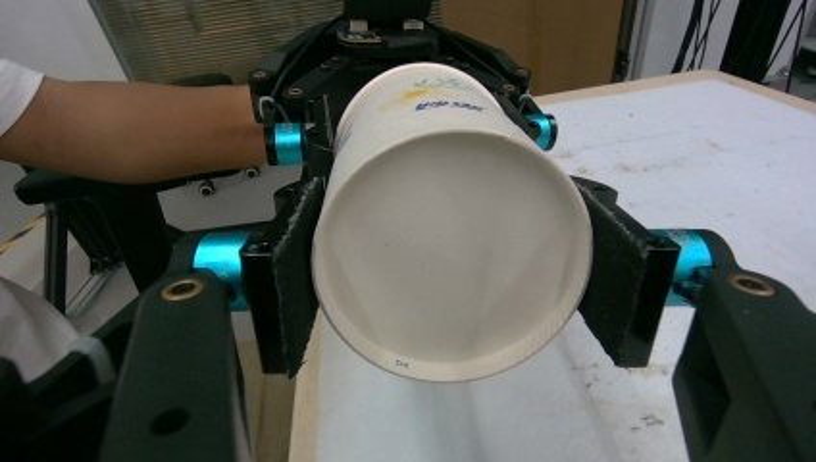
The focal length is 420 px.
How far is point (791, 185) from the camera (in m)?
0.332
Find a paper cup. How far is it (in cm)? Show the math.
Pixel: (451, 253)
Edges: (335, 326), (532, 143)
Size in pixels = sqrt((532 - 335)^2 + (326 - 143)^2) = 269 px
Real size ≈ 5.3 cm
Depth = focal length * real size / size in pixels = 420 * 5.3 / 269 = 8.3 cm
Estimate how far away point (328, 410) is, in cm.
22.2
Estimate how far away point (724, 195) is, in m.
0.334
